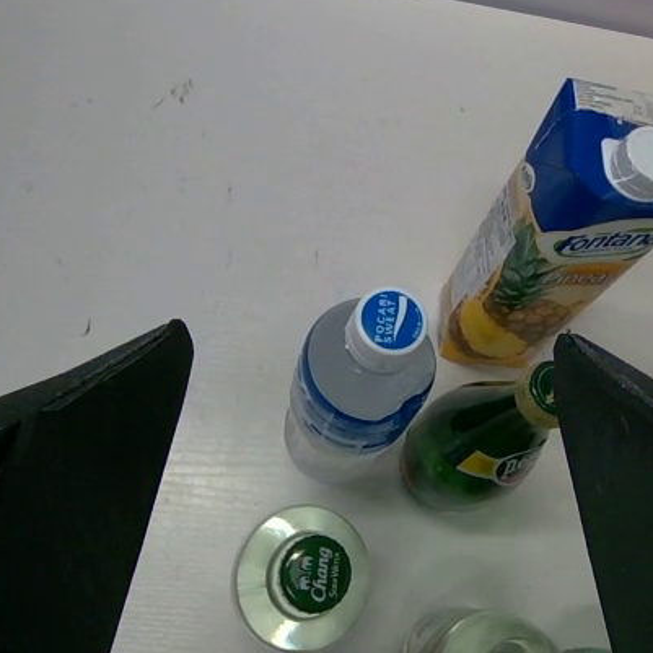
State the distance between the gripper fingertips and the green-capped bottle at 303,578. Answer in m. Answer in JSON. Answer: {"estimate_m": 0.134}
